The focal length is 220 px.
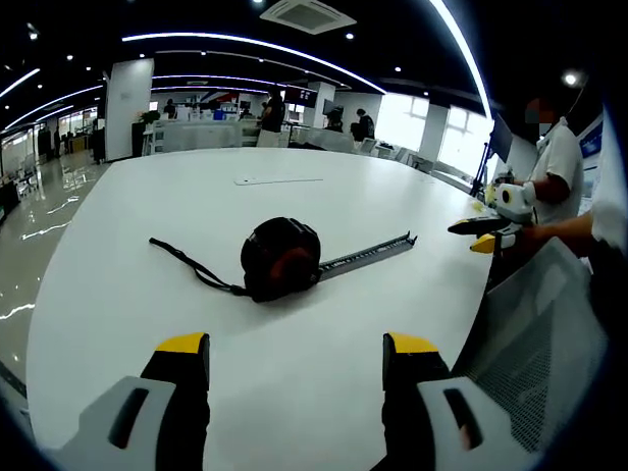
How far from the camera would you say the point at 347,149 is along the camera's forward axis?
209.5 centimetres

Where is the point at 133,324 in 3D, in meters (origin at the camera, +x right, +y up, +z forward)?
(-0.183, -0.090, 0.146)

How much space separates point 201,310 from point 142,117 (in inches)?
145.31

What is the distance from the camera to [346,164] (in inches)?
42.08

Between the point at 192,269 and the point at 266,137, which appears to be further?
the point at 266,137

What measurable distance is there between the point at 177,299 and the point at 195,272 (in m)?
0.047

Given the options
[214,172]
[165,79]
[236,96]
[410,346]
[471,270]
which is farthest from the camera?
[236,96]

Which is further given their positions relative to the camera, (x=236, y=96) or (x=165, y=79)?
(x=236, y=96)

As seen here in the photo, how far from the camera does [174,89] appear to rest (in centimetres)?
454.5

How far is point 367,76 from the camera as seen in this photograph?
4.973 m

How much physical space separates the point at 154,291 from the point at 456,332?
0.381m

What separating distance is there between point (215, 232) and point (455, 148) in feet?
20.722

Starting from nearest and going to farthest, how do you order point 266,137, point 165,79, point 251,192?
1. point 251,192
2. point 266,137
3. point 165,79

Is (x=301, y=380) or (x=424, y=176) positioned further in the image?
(x=424, y=176)

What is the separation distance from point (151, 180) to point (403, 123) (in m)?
6.920

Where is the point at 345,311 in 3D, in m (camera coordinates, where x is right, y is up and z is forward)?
(0.036, -0.087, 0.234)

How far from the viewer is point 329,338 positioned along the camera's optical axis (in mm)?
198

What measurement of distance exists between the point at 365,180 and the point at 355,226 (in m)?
0.453

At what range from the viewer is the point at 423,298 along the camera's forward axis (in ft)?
0.899

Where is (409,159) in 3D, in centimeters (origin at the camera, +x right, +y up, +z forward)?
(270.9, 214.8, 540.5)

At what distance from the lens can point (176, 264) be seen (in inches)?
9.38

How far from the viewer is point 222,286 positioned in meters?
0.224

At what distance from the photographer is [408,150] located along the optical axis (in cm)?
546.1
